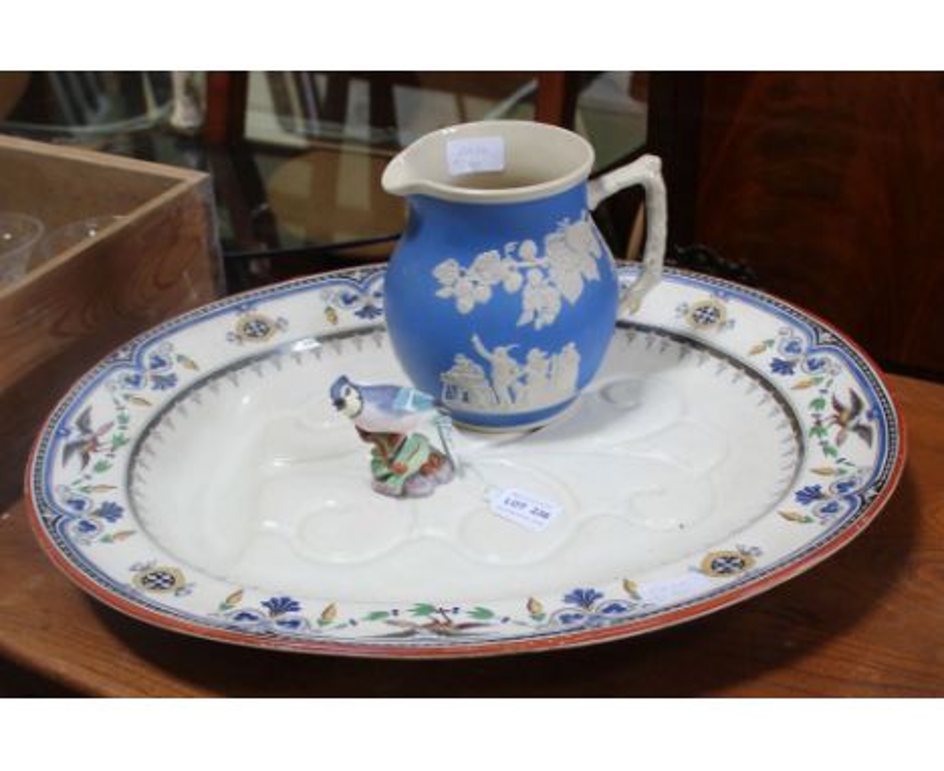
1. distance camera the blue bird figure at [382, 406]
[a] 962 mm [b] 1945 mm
[a]
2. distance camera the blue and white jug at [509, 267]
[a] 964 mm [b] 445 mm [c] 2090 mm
[a]
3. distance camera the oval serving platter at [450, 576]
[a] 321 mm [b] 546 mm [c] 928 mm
[c]
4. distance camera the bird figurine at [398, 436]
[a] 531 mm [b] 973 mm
[b]
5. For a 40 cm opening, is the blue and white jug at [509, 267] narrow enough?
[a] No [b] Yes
[b]
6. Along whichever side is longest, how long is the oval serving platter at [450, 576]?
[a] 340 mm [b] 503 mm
[b]
